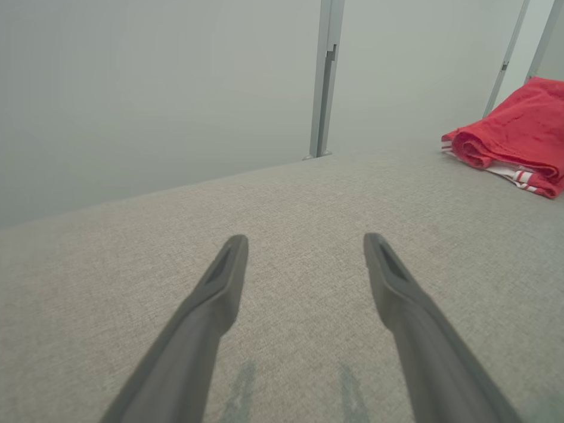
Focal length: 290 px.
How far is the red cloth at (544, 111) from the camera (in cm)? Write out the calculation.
True size ≈ 12.7 cm
Endpoints: (521, 167), (557, 81)
Size in the image = √((557 - 521)² + (167 - 81)²) = 93 px
Distance from the camera = focal length · true size / size in the image = 290 · 12.7 / 93 = 39.6 cm
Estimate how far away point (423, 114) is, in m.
1.043
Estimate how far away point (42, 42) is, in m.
0.402
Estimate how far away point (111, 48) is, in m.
0.455
